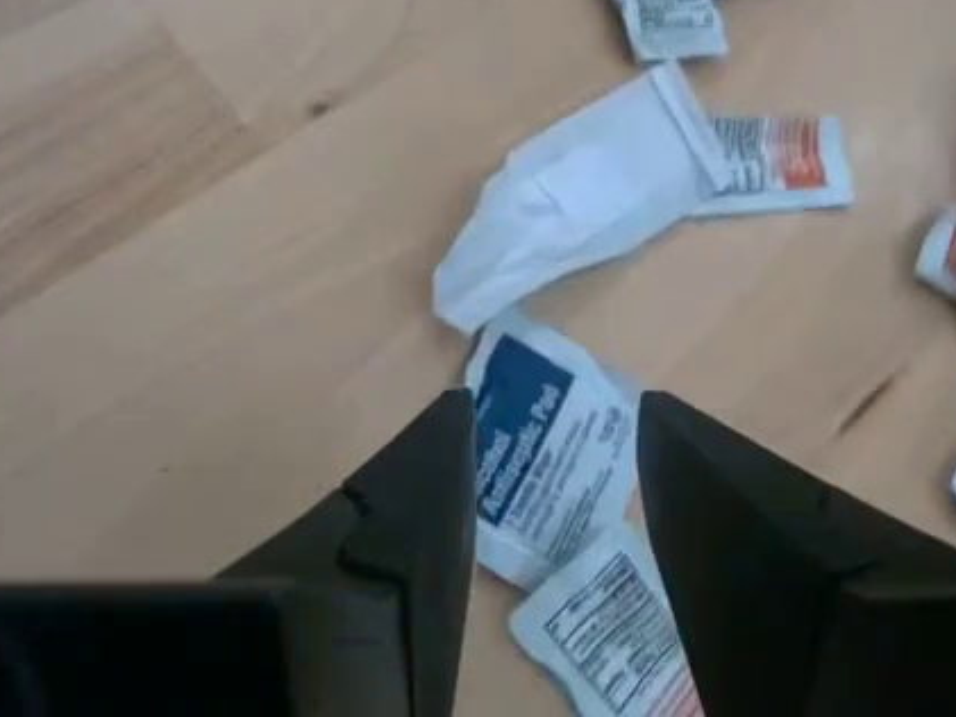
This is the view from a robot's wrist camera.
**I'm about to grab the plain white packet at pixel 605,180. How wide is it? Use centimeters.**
3.2

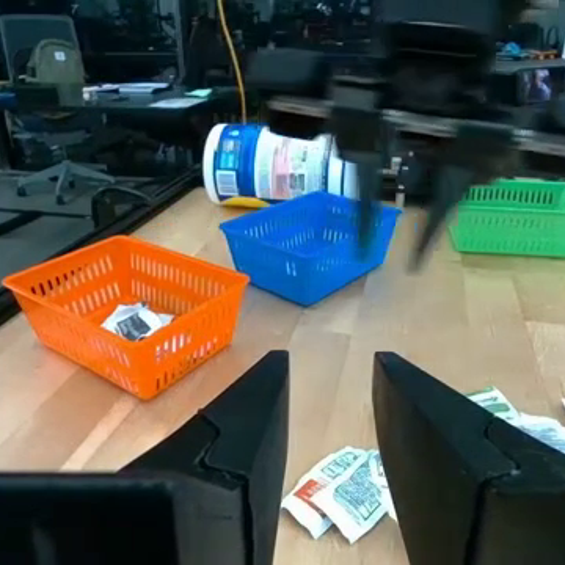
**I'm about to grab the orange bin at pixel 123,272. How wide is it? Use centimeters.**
17.0

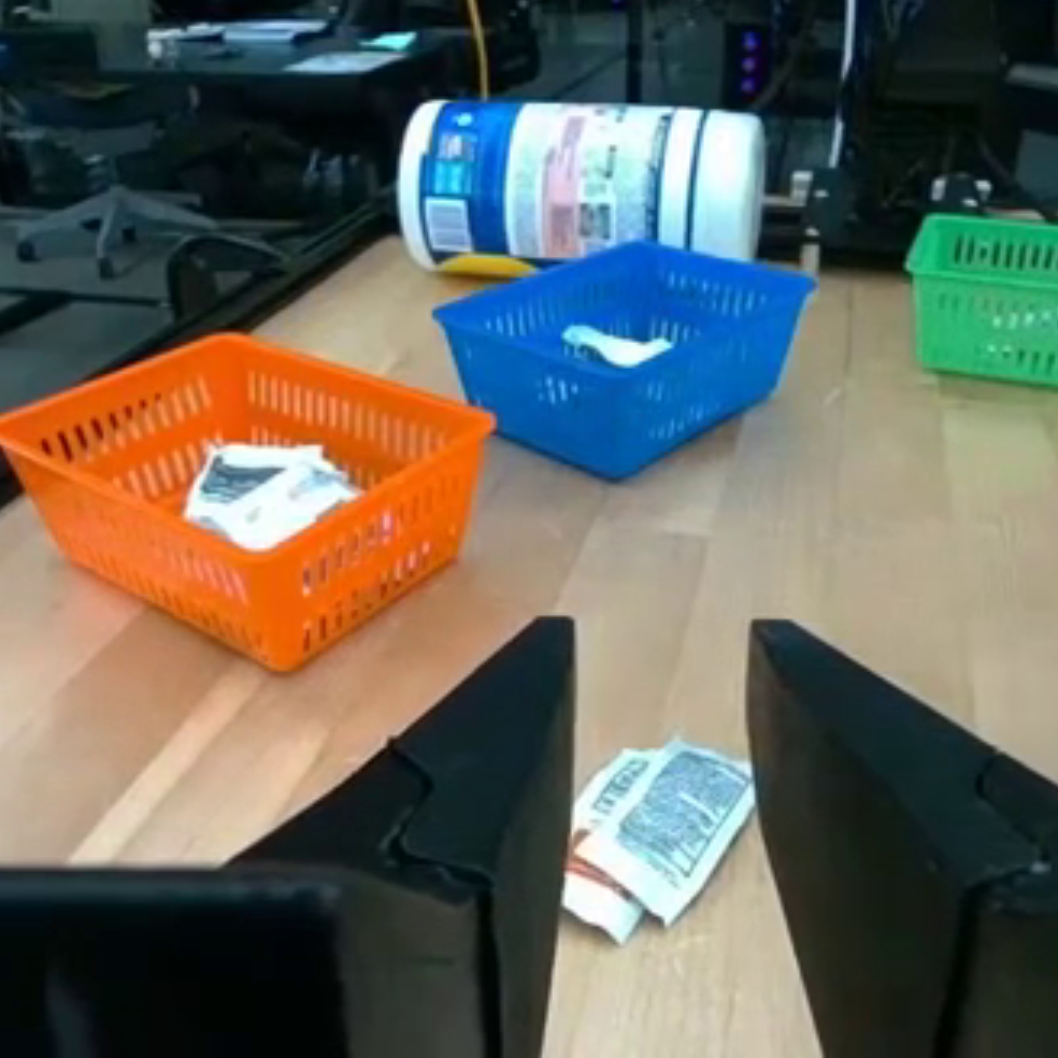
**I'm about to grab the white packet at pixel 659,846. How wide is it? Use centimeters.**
3.1

